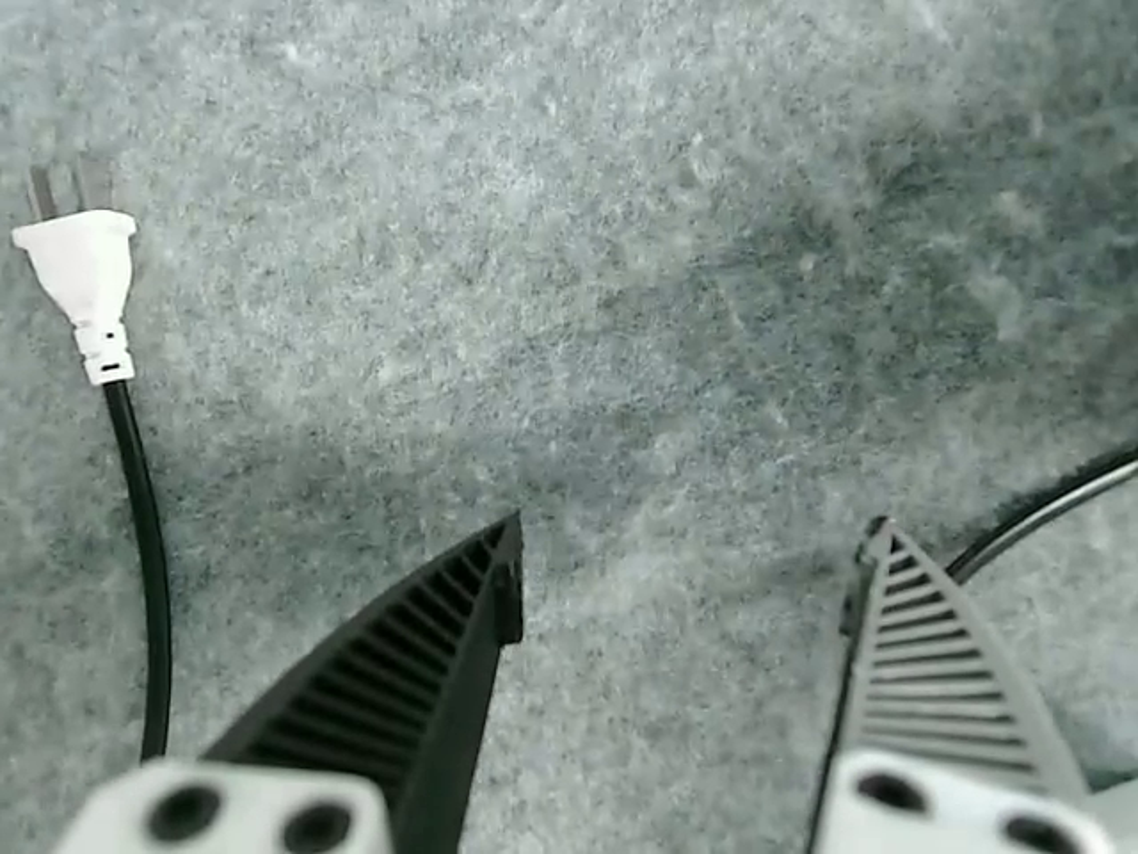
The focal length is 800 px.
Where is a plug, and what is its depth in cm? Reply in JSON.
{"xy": [77, 249], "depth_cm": 18.5}
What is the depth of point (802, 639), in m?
0.176
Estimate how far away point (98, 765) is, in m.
0.193
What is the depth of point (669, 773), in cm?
17.9
